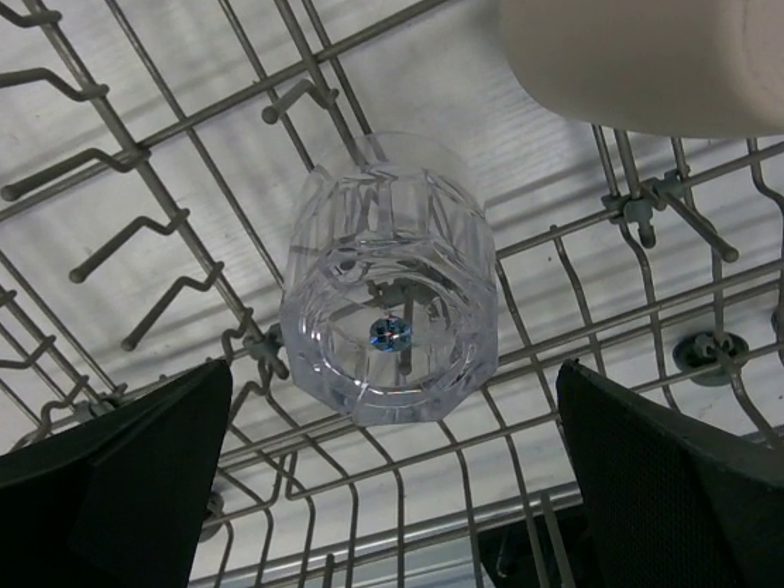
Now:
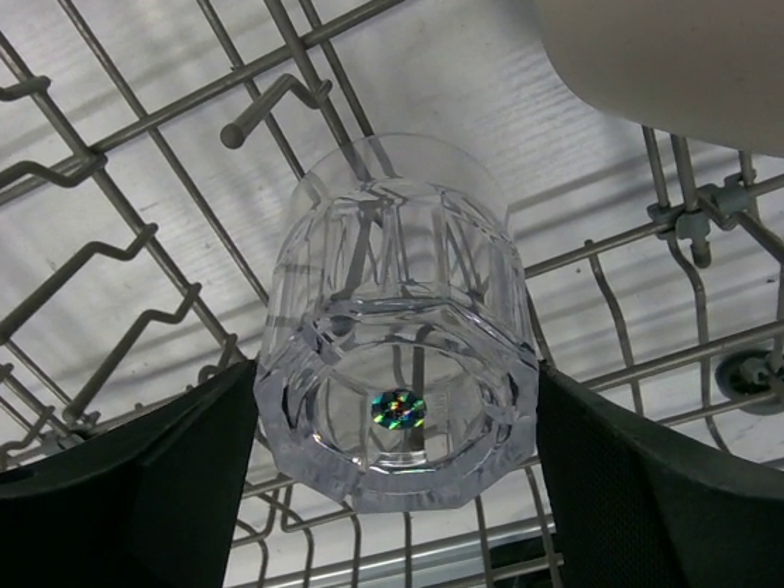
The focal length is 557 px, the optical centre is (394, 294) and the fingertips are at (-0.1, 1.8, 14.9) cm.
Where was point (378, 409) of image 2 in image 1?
[375, 333]
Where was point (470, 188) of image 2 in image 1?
[449, 172]
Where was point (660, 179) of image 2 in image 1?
[610, 174]
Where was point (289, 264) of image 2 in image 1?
[301, 242]
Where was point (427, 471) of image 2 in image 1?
[414, 392]
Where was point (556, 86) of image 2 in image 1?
[523, 98]
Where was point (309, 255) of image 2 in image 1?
[318, 225]
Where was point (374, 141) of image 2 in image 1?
[372, 138]
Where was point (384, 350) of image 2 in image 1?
[380, 285]
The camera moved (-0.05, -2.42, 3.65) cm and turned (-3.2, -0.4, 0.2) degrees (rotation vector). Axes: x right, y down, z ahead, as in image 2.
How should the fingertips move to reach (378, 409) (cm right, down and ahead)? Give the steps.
Same point in image 1: (375, 333)
Lens distortion: small
Without the rotation = (375, 333) rotated by (3.2, 0.4, -0.2) degrees = (379, 302)
Shift in y = 302 − 409 = -107 px
Pixels from centre = 302 − 294 = 8 px
Depth = (focal length × move down − pixels from centre × move ahead) / shift = (557 × (-2.42) − 8 × 3.65) / (-107) = (-1347.94 − 29.2) / (-107) = -1377.14 / (-107) = 12.9 cm
Right of the camera = (x − centre x) × depth / focal length = (378 − 394) × 12.9 / 557 = -0.4 cm
Down from the camera = (y − centre y) × depth / focal length = (409 − 294) × 12.9 / 557 = 2.7 cm
Offset = (right, down, depth) − fingertips = (-0.4, 2.7, 12.9) − (-0.1, 1.8, 14.9) = (-0.3, 0.9, -2.0) cm
If I closed now, would that point be between the fingertips? maybe
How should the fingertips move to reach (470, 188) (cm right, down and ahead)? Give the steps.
Same point in image 1: (449, 172)
Lens distortion: small
Without the rotation = (449, 172) rotated by (3.2, 0.4, -0.2) degrees = (453, 139)
Shift in y = 139 − 188 = -49 px
Pixels from centre = 139 − 294 = -155 px
Depth = (focal length × move down − pixels from centre × move ahead) / shift = (557 × (-2.42) − (-155) × 3.65) / (-49) = (-1347.94 − (-565.75)) / (-49) = -782.19 / (-49) = 16.0 cm
Right of the camera = (x − centre x) × depth / focal length = (470 − 394) × 16.0 / 557 = 2.2 cm
Down from the camera = (y − centre y) × depth / focal length = (188 − 294) × 16.0 / 557 = -3.0 cm
Offset = (right, down, depth) − fingertips = (2.2, -3.0, 16.0) − (-0.1, 1.8, 14.9) = (2.3, -4.8, 1.1) cm
If I closed now, would that point be between the fingertips? no
